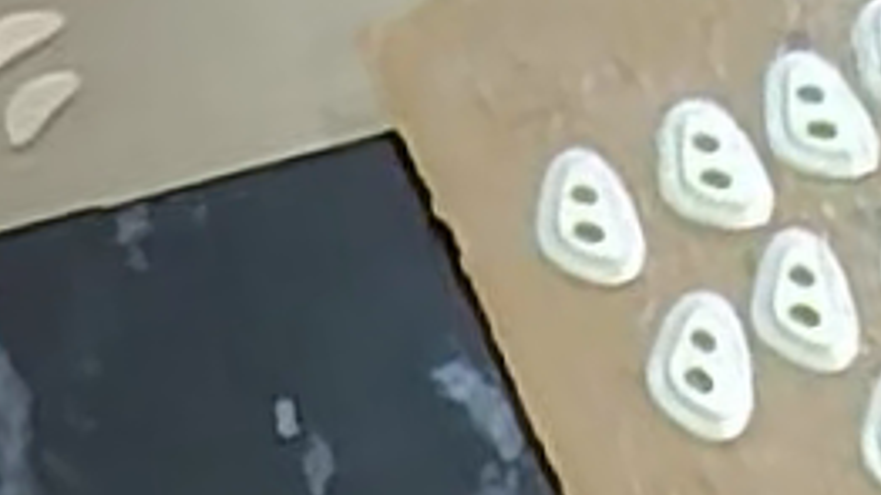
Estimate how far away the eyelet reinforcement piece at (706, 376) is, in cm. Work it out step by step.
Edge pixels: (701, 291), (701, 440)
Real span ≈ 2.5 cm
Span in pixels = 440 - 291 = 149 px
Focal length ≈ 2110 px
Distance from the camera = focal length · real span / span in pixels = 2110 · 2.5 / 149 = 35.4 cm
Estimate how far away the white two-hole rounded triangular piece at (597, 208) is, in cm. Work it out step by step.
Edge pixels: (588, 148), (588, 283)
Real span ≈ 2.3 cm
Span in pixels = 283 - 148 = 135 px
Distance from the camera = focal length · real span / span in pixels = 2110 · 2.3 / 135 = 35.9 cm
